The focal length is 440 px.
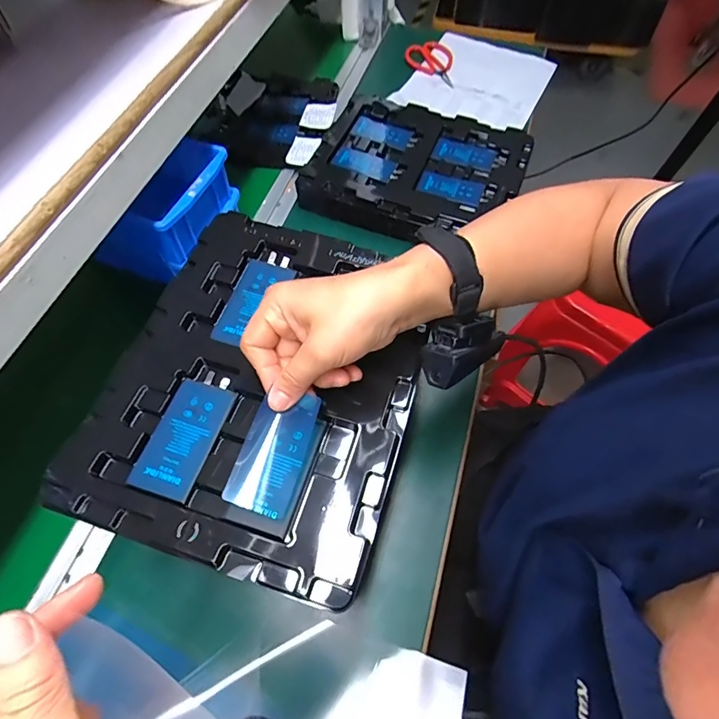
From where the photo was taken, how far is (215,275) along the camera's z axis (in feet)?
1.236

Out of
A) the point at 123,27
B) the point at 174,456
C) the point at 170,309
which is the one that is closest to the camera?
the point at 174,456

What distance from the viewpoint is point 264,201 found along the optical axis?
2.057 feet

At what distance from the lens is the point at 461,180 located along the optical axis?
1.948ft

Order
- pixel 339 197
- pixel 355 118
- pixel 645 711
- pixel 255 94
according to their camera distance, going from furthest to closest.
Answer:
pixel 255 94 > pixel 355 118 > pixel 339 197 > pixel 645 711

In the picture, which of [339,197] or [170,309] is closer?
[170,309]

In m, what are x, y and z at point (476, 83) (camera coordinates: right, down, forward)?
(0.197, -0.463, 0.739)

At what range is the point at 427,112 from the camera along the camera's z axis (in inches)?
25.72

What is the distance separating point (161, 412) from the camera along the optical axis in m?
0.324

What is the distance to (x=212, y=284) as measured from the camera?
0.376 m

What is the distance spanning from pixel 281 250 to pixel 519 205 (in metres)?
0.200

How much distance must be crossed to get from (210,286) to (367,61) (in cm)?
67.0

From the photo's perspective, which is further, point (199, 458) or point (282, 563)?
point (199, 458)

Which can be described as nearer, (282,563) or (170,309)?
(282,563)

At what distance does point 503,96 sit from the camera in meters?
0.733

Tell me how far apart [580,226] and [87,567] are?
517 millimetres

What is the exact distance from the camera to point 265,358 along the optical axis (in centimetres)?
30.2

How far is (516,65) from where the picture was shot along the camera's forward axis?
2.573ft

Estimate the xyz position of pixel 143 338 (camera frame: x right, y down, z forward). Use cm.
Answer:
(-17.3, -1.7, 35.3)

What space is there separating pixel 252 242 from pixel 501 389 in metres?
0.909

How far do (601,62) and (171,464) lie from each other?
7.573 ft

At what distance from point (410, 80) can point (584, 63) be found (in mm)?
1595

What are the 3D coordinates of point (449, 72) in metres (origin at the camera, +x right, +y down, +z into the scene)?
(0.158, -0.503, 0.773)
